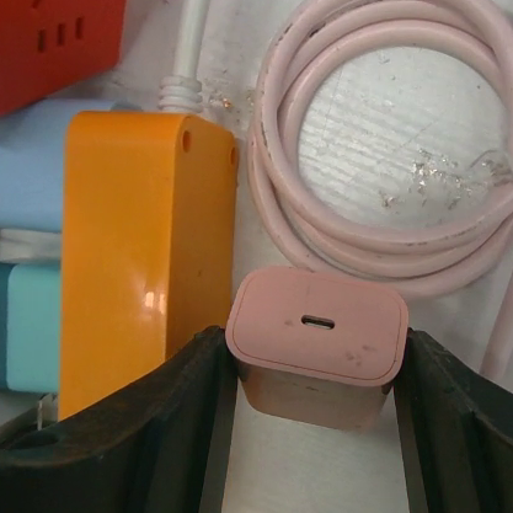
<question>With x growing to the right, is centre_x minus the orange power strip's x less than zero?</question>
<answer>no</answer>
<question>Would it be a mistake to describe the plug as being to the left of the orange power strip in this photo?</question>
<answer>yes</answer>
